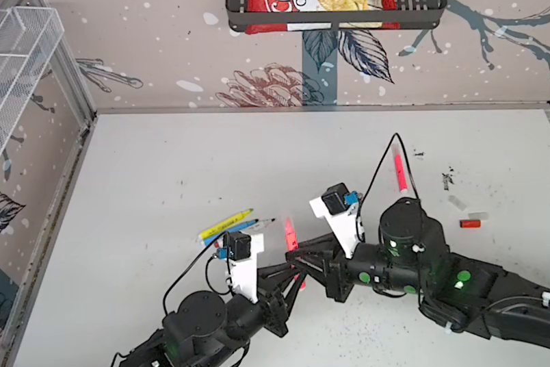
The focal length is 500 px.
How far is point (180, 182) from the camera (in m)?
1.098
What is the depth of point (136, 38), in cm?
112.5
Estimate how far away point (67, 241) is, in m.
1.019
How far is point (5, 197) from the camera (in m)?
0.957
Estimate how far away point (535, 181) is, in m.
1.095
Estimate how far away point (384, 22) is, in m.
0.918
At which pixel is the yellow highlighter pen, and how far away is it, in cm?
(236, 218), 102.4 cm
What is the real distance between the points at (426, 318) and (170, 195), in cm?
65.7
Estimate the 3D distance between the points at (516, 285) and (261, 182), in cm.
62.5
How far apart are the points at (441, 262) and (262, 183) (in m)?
0.558
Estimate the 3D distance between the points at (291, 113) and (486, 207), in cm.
52.2
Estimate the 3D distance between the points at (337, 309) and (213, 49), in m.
0.633
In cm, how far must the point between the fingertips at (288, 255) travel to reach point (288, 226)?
5.2
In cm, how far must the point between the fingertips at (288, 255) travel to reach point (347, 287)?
10.4
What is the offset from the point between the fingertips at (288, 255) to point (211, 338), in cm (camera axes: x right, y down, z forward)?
-8.4, 6.0, -16.6
